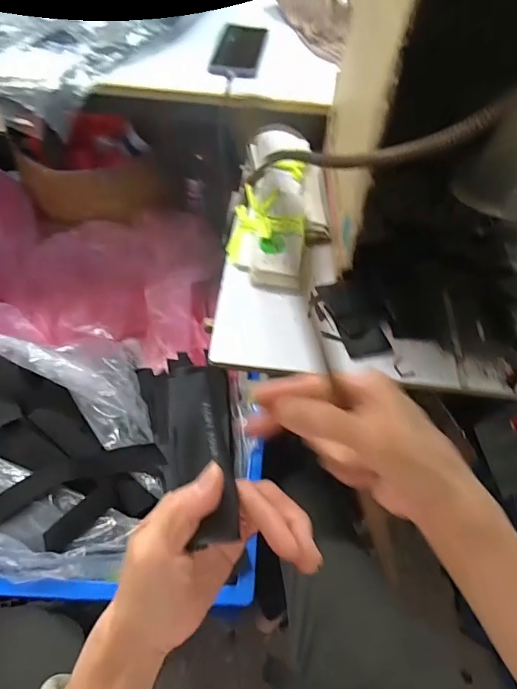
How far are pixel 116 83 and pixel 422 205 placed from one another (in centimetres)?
45.8

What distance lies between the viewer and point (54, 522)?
652 mm

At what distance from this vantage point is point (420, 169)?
0.545 m

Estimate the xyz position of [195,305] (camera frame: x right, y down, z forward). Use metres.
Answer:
(-0.111, -0.069, 0.776)

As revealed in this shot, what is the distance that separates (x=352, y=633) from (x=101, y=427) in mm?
465

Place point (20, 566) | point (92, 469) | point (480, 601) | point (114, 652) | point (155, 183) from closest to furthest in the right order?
point (114, 652)
point (480, 601)
point (20, 566)
point (92, 469)
point (155, 183)

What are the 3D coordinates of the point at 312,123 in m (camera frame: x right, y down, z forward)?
(0.086, -0.349, 0.701)

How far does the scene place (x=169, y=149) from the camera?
80.3 centimetres

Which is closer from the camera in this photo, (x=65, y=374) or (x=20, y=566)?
(x=20, y=566)

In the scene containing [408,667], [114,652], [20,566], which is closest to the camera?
[114,652]

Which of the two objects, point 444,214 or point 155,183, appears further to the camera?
point 155,183

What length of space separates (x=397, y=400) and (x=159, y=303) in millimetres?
624

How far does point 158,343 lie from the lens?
85.2 centimetres

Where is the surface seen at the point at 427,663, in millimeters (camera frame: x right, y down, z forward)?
(187, 353, 490)

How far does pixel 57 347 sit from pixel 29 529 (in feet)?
1.174

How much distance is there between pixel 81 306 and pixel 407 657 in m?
0.779

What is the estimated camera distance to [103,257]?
86.9 cm

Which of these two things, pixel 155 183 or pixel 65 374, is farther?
pixel 155 183

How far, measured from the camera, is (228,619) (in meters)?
0.922

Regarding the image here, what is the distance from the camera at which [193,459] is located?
0.260 metres

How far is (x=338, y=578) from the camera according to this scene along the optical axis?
542 millimetres

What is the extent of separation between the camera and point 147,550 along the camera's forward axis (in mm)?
231

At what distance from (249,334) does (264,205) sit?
16.8 centimetres
